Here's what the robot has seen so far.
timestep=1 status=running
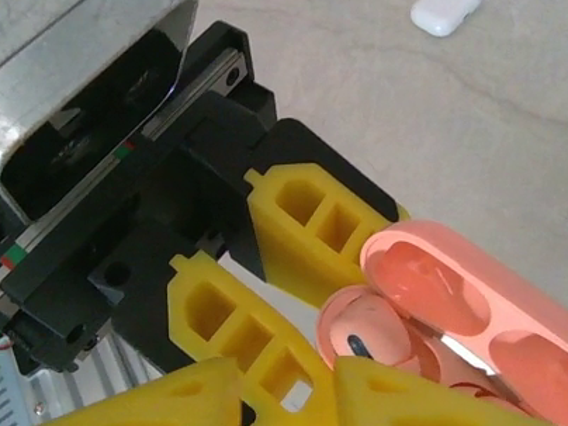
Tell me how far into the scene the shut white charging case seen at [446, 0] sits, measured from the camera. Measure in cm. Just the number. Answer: 46.8
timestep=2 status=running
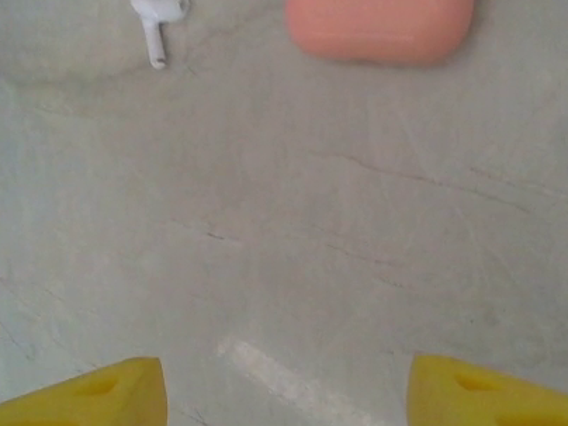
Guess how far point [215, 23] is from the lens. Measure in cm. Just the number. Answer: 21.1
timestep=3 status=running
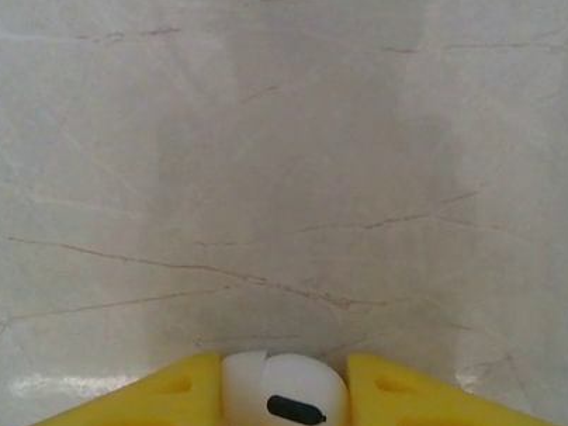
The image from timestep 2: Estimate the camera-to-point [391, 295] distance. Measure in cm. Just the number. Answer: 18.9
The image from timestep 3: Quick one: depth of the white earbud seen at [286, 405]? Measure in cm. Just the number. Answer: 8.4
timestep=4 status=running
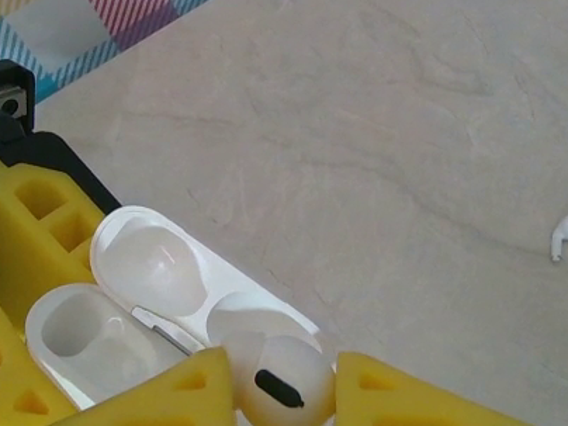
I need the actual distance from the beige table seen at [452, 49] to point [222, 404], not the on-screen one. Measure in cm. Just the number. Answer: 48.6
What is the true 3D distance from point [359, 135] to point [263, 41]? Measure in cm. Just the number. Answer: 16.9
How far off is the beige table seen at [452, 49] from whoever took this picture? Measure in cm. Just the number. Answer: 49.8
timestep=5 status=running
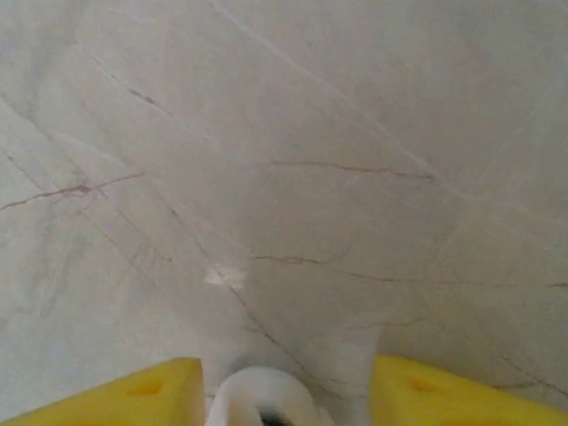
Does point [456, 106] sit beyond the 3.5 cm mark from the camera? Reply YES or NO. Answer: YES.
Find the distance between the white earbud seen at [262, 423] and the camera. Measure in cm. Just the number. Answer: 10.0
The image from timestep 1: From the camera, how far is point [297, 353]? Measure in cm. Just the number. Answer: 12.4
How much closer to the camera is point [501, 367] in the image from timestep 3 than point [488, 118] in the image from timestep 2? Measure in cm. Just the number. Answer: 7.4
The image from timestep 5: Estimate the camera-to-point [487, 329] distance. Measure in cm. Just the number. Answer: 8.5
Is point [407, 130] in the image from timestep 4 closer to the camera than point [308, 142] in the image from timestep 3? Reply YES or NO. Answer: NO.
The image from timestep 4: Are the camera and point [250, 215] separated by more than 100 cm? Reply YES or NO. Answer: NO.
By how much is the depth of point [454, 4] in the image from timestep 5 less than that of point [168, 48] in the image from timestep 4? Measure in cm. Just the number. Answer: 52.9
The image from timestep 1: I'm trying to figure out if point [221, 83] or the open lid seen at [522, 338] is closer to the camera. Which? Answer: open lid seen at [522, 338]
